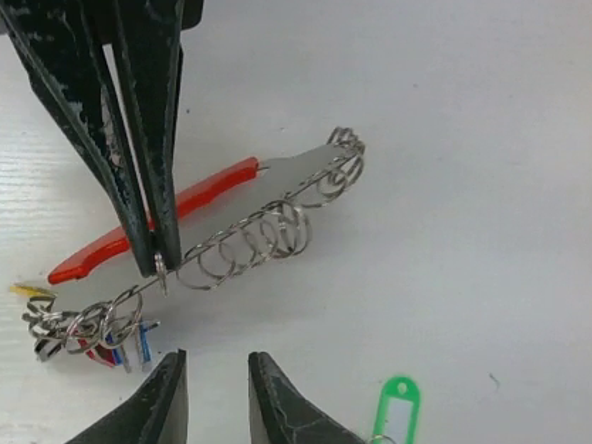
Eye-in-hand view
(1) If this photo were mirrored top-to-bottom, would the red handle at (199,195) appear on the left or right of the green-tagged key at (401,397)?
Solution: left
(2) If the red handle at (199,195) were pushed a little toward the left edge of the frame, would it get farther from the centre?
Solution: yes
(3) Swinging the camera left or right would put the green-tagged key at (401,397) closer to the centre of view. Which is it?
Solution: right
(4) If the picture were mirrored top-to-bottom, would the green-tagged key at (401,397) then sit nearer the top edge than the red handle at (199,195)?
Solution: yes
